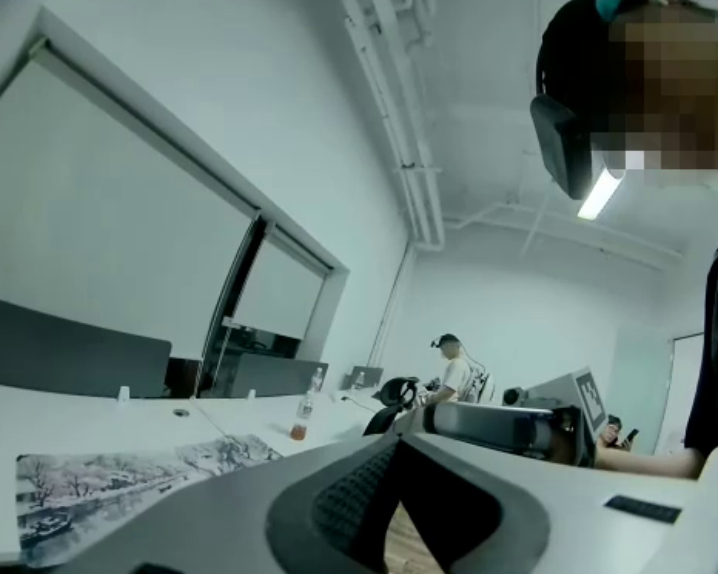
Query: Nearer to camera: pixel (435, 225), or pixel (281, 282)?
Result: pixel (281, 282)
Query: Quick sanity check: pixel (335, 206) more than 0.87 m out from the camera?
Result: yep
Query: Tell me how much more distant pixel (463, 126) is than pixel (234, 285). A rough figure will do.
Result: about 0.7 m
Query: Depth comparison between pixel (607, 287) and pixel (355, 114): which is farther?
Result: pixel (607, 287)
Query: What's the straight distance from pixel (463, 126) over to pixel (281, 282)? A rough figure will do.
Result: about 2.2 m
